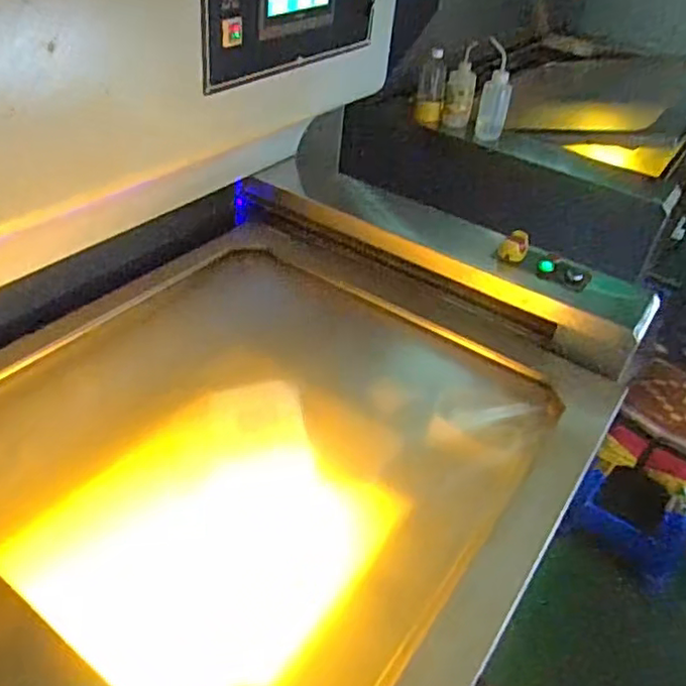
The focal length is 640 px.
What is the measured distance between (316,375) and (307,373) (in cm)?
2.0

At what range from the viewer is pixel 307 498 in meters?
1.050

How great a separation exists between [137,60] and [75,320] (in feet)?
1.794

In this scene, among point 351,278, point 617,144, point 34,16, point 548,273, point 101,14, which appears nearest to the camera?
point 34,16

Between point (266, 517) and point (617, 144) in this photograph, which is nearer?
point (266, 517)

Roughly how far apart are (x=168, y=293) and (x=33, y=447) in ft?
1.246

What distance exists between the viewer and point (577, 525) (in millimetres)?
1921

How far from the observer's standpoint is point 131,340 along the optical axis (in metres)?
1.258

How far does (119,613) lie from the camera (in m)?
0.929

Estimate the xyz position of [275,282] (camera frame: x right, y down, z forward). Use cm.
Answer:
(-13.9, -12.5, 132.9)

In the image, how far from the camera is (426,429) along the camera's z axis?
1.277 metres

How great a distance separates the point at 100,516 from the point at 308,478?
331mm

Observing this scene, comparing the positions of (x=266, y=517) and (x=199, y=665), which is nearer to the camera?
(x=199, y=665)

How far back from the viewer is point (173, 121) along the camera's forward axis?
3.072 ft

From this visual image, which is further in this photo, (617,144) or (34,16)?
(617,144)

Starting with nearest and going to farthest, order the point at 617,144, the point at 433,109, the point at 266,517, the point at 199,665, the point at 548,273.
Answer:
the point at 199,665 → the point at 266,517 → the point at 548,273 → the point at 433,109 → the point at 617,144

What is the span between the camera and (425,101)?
185.5 cm

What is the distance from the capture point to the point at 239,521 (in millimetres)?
1032

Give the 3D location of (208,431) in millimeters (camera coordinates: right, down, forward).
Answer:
(-246, 161, 1166)

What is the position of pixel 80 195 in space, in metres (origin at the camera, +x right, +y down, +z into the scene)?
(-0.356, -0.200, 0.866)

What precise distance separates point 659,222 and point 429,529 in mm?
1011

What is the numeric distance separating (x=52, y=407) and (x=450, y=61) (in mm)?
1368

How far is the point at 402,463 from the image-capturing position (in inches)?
49.54
